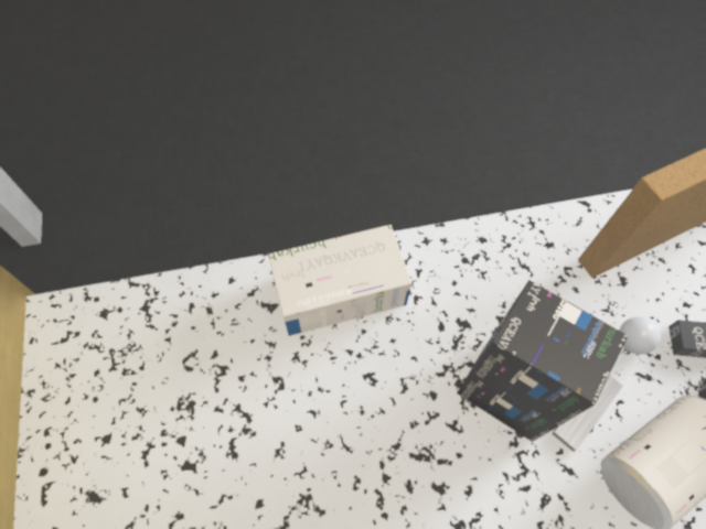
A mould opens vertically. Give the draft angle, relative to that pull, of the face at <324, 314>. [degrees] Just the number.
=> 0
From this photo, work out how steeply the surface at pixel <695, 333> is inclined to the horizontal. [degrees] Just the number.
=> 0
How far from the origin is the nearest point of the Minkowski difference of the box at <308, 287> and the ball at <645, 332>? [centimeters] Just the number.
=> 22.5
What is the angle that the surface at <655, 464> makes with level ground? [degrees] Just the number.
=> 20
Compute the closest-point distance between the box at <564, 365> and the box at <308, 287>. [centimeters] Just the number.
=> 9.4
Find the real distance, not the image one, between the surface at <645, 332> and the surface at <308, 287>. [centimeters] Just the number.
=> 34.7
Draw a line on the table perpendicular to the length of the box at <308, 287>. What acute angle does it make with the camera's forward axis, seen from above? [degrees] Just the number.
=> 16
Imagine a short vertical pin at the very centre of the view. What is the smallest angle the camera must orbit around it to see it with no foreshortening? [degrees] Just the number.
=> 63
